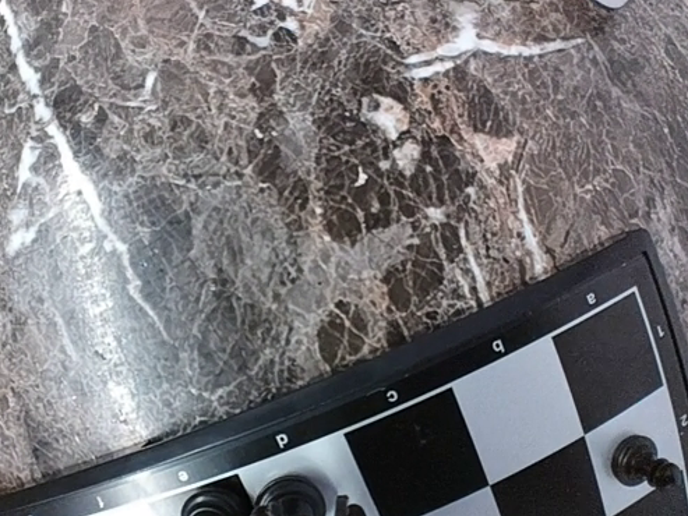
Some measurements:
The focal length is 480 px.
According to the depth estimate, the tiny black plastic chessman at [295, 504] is 11.1 cm from the camera.
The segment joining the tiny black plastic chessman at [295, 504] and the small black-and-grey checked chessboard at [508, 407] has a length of 6.3 cm.
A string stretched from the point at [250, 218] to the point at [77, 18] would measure 11.4 cm.
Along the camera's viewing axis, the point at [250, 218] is 14.4 cm out.
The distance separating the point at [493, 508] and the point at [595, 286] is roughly 6.9 cm.
